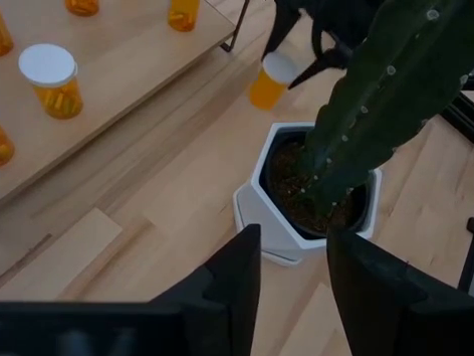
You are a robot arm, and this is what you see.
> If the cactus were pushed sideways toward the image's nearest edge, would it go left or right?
right
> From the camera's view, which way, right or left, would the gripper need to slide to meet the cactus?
right
